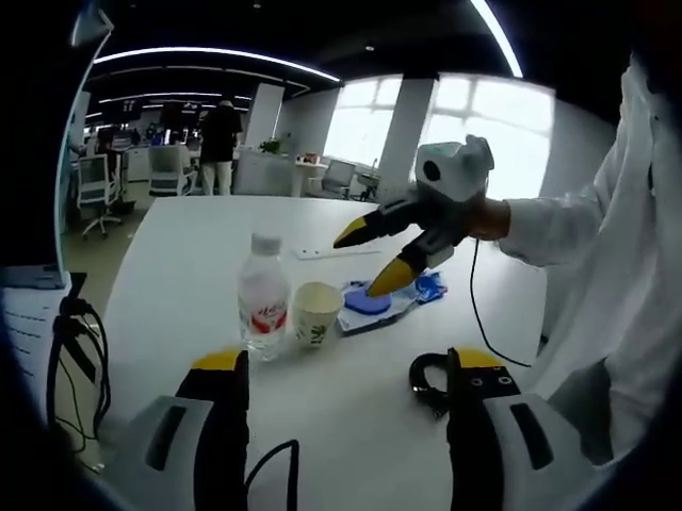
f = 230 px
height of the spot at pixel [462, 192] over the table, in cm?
26.3 centimetres

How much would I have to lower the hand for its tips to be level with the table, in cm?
16.8 centimetres

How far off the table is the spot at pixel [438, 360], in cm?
0.0 centimetres

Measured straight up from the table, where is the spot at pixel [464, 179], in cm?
27.7 centimetres

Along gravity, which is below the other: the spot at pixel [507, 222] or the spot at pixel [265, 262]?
the spot at pixel [265, 262]

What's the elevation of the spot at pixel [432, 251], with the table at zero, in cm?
19.9 centimetres

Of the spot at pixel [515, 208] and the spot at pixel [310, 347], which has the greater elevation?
the spot at pixel [515, 208]

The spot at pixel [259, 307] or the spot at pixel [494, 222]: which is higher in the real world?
the spot at pixel [494, 222]

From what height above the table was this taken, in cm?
26.4 centimetres

